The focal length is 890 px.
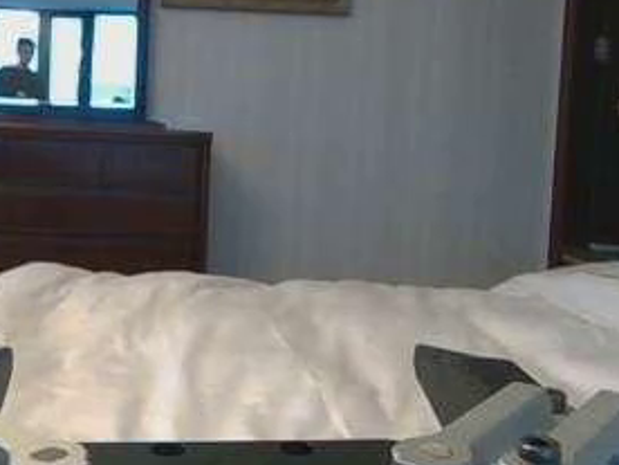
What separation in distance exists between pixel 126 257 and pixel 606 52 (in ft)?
7.189

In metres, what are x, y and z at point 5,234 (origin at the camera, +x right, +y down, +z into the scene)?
(-1.109, 0.011, 3.117)

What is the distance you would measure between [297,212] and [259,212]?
0.545 ft

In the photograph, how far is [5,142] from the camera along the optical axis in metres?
3.072

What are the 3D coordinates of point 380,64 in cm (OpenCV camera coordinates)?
(29.5, -72.9, 385.9)

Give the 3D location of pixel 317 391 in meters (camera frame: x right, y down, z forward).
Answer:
(0.005, 0.185, 1.066)

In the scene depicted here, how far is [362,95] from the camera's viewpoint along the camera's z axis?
385.9 centimetres

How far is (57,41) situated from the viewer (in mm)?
3506

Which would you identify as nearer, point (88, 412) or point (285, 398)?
point (88, 412)

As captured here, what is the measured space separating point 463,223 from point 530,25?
0.911 meters

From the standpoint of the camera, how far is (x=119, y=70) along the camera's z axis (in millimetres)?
3585

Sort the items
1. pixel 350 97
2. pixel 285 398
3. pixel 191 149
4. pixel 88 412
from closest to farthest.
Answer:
pixel 88 412 → pixel 285 398 → pixel 191 149 → pixel 350 97

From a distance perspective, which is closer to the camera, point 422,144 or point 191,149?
point 191,149

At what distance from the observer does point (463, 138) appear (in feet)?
13.076

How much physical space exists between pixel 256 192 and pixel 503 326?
237.1 centimetres

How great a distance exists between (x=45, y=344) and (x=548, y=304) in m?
0.958

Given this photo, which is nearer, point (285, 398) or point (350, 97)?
point (285, 398)

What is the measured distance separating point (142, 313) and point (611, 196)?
2.950m

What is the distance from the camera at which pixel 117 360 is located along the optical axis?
3.808ft

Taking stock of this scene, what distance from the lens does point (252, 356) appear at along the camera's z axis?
46.83 inches

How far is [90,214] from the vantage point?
317.7 cm

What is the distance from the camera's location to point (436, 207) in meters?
3.997

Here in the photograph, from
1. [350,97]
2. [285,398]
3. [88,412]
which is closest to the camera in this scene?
[88,412]
